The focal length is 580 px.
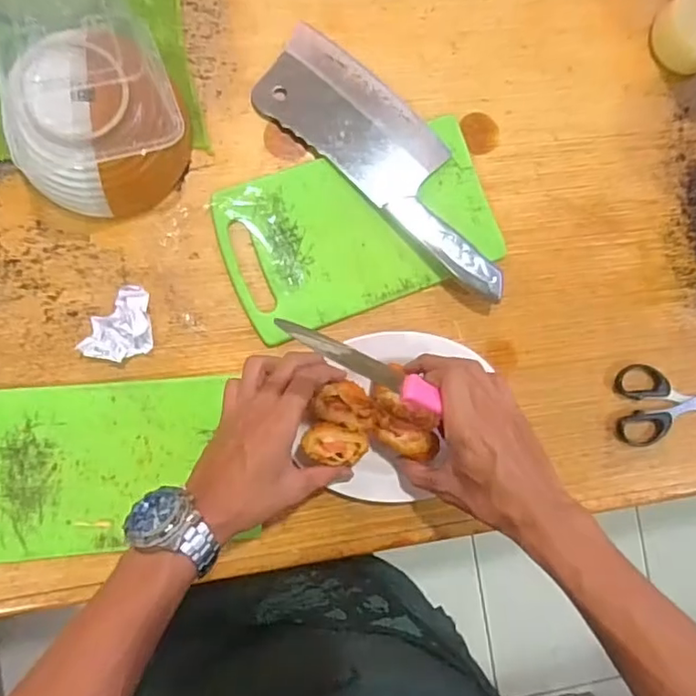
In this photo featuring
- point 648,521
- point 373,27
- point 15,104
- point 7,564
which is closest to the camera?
point 15,104

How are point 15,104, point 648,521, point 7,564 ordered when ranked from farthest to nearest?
point 648,521, point 7,564, point 15,104

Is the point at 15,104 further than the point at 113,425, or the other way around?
the point at 113,425

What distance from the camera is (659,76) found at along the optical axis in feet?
1.804

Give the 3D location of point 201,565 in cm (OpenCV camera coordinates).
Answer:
(-9.4, 13.9, 36.9)

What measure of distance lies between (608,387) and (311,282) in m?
0.290

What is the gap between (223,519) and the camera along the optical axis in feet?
1.252

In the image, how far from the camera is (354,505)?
19.71 inches

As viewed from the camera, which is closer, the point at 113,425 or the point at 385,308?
the point at 113,425

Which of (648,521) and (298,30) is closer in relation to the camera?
(298,30)

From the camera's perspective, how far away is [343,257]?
0.502 m

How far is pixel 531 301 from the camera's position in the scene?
53.2cm

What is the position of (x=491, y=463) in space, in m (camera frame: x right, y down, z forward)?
(0.100, 0.080, 0.402)

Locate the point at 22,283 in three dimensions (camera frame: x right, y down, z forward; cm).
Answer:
(-26.7, -5.3, 47.5)

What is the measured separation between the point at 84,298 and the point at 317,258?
19.7 centimetres

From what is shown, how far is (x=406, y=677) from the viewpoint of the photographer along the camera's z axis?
1.268 feet

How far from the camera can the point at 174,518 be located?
36.6 cm

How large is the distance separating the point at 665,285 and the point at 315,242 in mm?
336

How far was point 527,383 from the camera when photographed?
1.738 feet

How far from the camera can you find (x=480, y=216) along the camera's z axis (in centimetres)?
51.8

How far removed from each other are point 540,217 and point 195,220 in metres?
0.310

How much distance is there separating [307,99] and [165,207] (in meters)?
0.153

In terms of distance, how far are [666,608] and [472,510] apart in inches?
5.17
